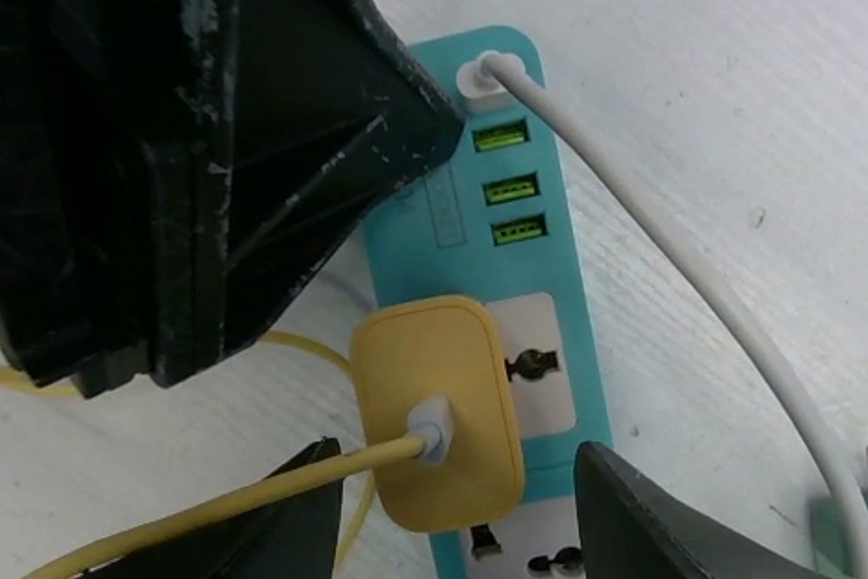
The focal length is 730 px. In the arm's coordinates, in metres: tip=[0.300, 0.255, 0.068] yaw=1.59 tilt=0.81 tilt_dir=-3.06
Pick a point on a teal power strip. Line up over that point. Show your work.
Teal power strip: pixel (479, 229)
Where the gripper would land: (456, 459)
Error right in the picture: about 0.003 m
Error up in the picture: about 0.049 m
Picture right, in the arm's axes = (cos(yaw), sin(yaw)) = (cos(1.59), sin(1.59)) = (-0.019, 1.000)
Picture up, in the arm's axes = (-sin(yaw), cos(yaw)) = (-1.000, -0.019)
Move = error right * picture right + error up * picture up = 0.003 * (-0.019, 1.000) + 0.049 * (-1.000, -0.019) = (-0.049, 0.002) m
New position = tip + move = (0.300, 0.255) + (-0.049, 0.002) = (0.251, 0.257) m
Length of the move = sqrt((-0.049)^2 + 0.002^2) = 0.049 m
Lined up before the move (within 0.02 m)? 0.049 >= 0.02, so no
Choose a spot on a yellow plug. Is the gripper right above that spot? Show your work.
Yellow plug: pixel (421, 349)
Where the gripper would land: (456, 459)
Error right in the picture: about -0.006 m
Error up in the picture: about 0.023 m
Picture right, in the arm's axes = (cos(yaw), sin(yaw)) = (cos(1.59), sin(1.59)) = (-0.019, 1.000)
Picture up, in the arm's axes = (-sin(yaw), cos(yaw)) = (-1.000, -0.019)
Move = error right * picture right + error up * picture up = -0.006 * (-0.019, 1.000) + 0.023 * (-1.000, -0.019) = (-0.023, -0.006) m
New position = tip + move = (0.300, 0.255) + (-0.023, -0.006) = (0.277, 0.249) m
Length of the move = sqrt((-0.023)^2 + (-0.006)^2) = 0.024 m
Lined up (within 0.02 m)? 0.024 >= 0.02, so no
